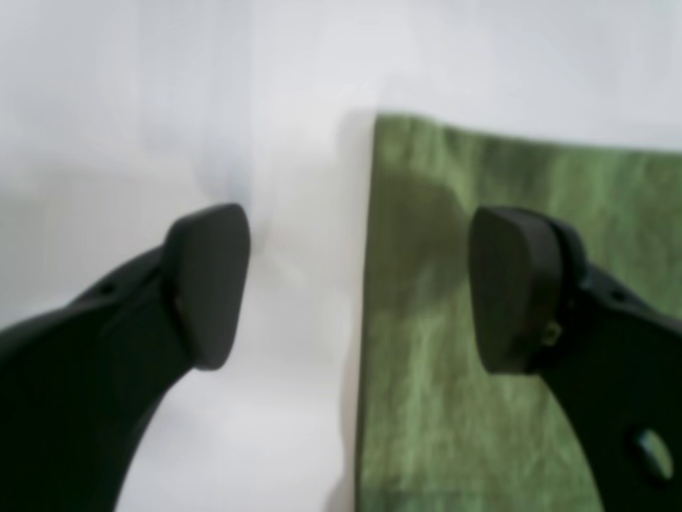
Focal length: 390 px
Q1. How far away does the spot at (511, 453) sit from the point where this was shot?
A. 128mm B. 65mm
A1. A.

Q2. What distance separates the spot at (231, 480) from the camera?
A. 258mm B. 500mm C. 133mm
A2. C.

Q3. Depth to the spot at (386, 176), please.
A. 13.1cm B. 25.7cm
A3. A.

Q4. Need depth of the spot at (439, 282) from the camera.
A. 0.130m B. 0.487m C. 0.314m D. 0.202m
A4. A.

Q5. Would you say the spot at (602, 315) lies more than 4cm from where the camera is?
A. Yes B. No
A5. A.

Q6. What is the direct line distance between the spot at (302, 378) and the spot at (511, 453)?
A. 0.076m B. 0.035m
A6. A.

